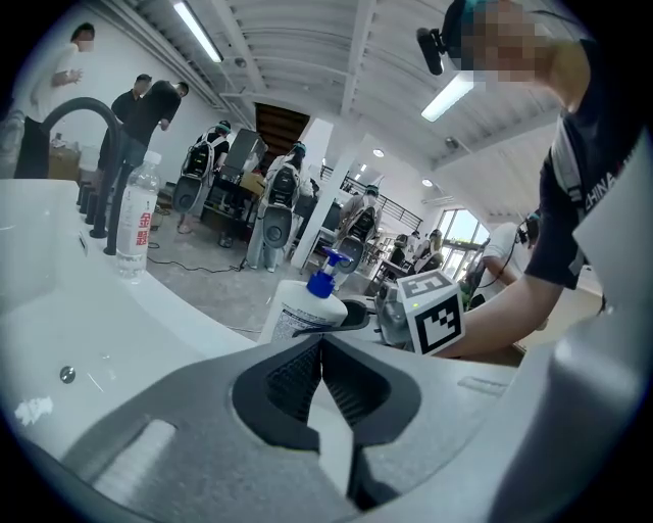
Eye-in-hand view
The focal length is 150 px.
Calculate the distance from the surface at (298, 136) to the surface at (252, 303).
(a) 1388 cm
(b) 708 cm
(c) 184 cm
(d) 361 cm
d
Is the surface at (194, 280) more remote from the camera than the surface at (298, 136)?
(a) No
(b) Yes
a
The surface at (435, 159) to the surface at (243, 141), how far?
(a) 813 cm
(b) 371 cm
b
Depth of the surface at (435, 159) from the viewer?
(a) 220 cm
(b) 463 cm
a
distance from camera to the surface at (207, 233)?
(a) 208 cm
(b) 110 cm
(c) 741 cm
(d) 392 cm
a
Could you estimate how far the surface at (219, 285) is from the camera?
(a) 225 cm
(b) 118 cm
b
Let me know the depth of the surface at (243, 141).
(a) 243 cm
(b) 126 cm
a
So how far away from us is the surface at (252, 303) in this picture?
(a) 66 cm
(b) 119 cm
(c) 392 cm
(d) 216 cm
b
